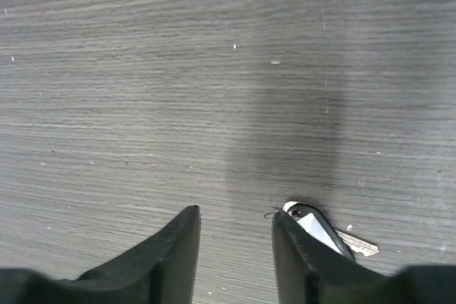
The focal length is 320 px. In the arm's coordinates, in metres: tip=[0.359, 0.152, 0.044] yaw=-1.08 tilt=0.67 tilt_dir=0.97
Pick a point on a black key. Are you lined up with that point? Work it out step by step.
Black key: pixel (321, 226)
Going straight down, the gripper lands at: (255, 193)
Error right in the picture ≈ 0.036 m
Error up in the picture ≈ -0.013 m
Picture right, in the arm's axes = (cos(yaw), sin(yaw)) = (cos(-1.08), sin(-1.08)) = (0.471, -0.882)
Picture up, in the arm's axes = (-sin(yaw), cos(yaw)) = (0.882, 0.471)
Move = error right × picture right + error up × picture up = 0.036 × (0.471, -0.882) + (-0.013) × (0.882, 0.471) = (0.005, -0.038) m
New position = tip + move = (0.359, 0.152) + (0.005, -0.038) = (0.364, 0.114) m
Distance to move = √(0.005² + (-0.038)²) = 0.038 m
Lined up (within 0.02 m)? 0.038 ≥ 0.02, so no
